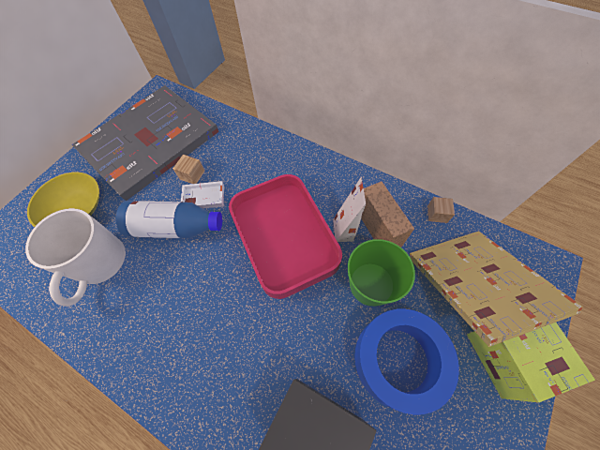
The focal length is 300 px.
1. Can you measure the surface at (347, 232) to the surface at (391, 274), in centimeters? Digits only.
9
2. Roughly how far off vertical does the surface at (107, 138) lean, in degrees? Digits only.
90
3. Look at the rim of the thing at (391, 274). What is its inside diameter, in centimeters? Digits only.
8
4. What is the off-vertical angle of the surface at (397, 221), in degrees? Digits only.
90
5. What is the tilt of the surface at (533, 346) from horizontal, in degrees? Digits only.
0
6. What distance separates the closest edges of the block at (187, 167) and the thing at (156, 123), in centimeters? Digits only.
2
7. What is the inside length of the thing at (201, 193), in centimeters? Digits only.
6
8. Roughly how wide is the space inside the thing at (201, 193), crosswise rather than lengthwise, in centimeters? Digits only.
4
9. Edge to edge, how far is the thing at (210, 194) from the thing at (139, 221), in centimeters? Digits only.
1
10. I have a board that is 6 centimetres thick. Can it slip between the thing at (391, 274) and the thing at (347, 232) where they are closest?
no
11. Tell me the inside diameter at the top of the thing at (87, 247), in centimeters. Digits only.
8
